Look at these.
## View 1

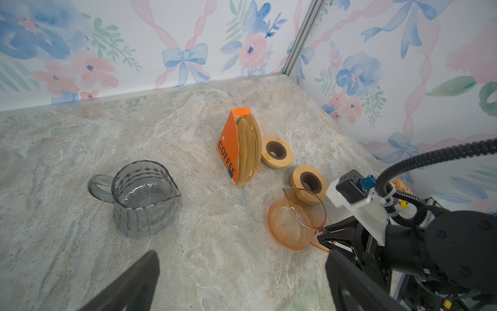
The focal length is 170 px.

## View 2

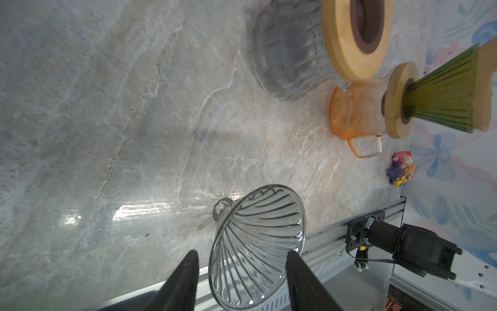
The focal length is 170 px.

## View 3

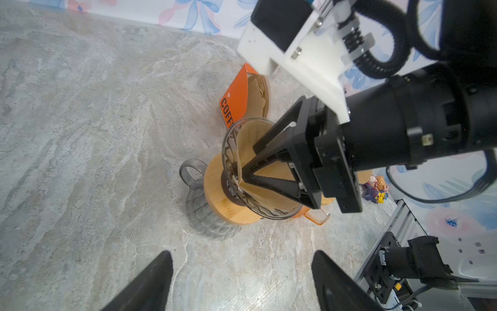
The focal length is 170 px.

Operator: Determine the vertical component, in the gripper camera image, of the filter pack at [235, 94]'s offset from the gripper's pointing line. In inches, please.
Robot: 1.4 inches up
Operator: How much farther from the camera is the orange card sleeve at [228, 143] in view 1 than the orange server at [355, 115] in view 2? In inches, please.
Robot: 4.8 inches
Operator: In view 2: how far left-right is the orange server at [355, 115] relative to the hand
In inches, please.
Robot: 7.2 inches to the right
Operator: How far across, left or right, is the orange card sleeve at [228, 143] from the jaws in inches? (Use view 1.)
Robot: 1.3 inches to the left
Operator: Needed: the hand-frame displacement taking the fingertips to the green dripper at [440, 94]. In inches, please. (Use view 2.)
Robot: 9.2 inches to the right, then 2.4 inches up, then 5.9 inches forward
